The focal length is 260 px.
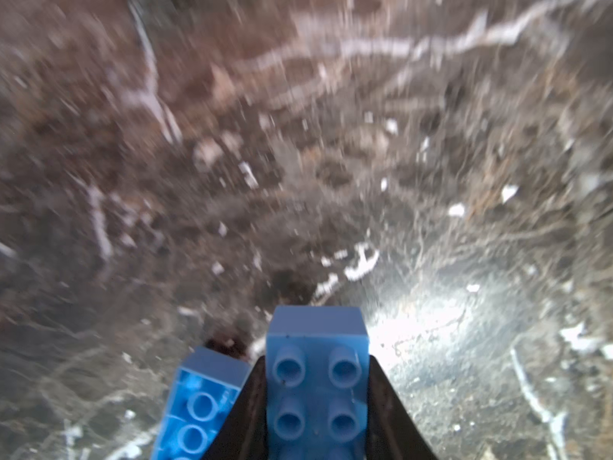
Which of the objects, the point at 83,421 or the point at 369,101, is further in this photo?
the point at 83,421

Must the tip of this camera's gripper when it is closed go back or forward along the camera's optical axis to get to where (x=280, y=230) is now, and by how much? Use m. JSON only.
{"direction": "forward", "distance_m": 0.046}

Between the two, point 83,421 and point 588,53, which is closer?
point 588,53

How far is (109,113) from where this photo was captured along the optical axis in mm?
144

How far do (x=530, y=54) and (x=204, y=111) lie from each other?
175mm

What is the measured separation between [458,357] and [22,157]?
0.863ft

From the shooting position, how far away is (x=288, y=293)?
0.144m

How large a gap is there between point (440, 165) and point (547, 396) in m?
0.132

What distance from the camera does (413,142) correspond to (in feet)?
0.440

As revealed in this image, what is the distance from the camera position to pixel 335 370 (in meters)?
0.081

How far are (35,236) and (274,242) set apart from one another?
13.6 centimetres

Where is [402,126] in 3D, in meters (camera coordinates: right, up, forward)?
(0.051, 0.052, 0.134)

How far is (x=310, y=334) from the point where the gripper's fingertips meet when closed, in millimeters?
23

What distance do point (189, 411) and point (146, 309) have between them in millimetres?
56

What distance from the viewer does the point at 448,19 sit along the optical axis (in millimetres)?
129

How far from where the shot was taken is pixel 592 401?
0.137m

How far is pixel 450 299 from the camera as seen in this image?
0.453 ft

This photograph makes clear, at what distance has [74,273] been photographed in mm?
151

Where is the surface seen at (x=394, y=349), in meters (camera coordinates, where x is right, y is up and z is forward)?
(0.049, -0.061, 0.142)

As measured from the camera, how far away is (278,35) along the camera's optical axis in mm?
135

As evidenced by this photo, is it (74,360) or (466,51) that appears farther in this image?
(74,360)

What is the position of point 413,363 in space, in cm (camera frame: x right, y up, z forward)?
(5.9, -6.9, 14.2)

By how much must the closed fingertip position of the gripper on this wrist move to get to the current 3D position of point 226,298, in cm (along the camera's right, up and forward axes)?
(-4.7, 1.3, 5.1)

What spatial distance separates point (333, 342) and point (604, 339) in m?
0.163

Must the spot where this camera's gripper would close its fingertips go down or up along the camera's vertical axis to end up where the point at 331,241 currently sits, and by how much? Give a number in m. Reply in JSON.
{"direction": "up", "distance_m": 0.042}
